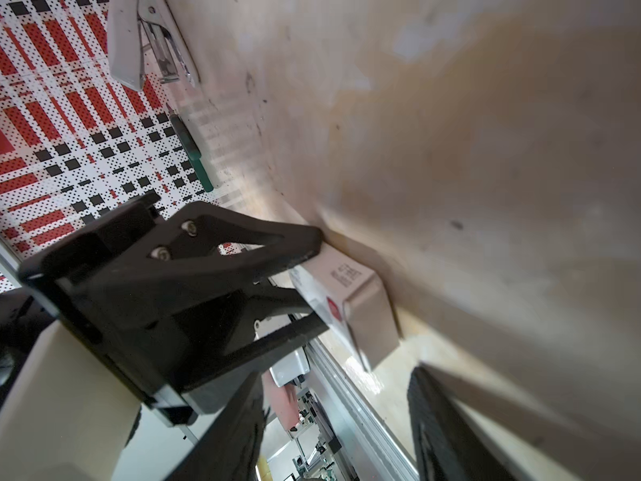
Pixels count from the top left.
Camera's-eye view: which sideways move, left or right, would carry the gripper clear of the stapler?
right

Is a small rightward camera yaw a good way to centre the stapler?
no

